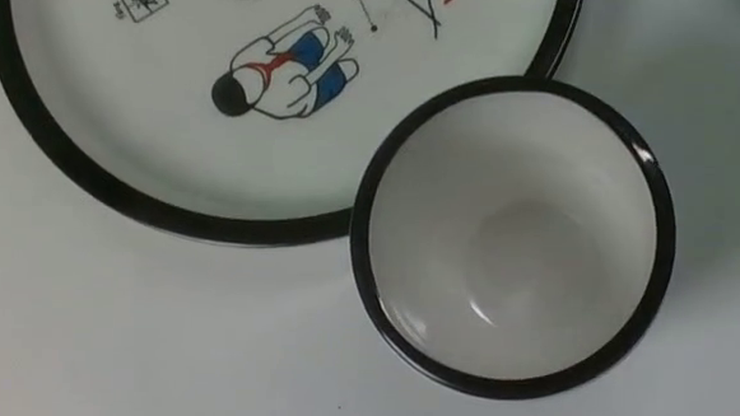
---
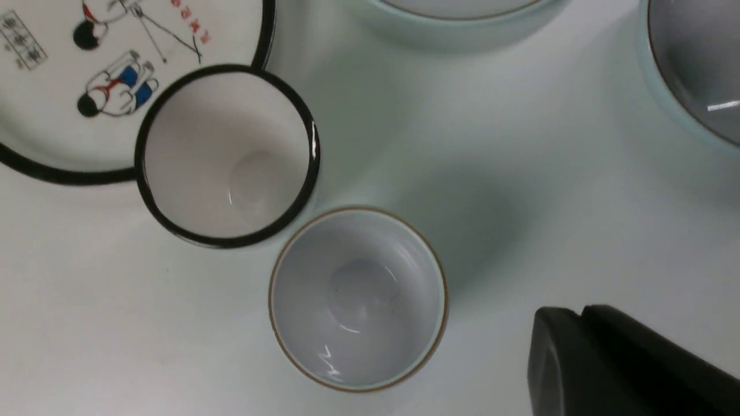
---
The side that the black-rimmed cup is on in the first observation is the right.
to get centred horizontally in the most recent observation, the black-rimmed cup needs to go right.
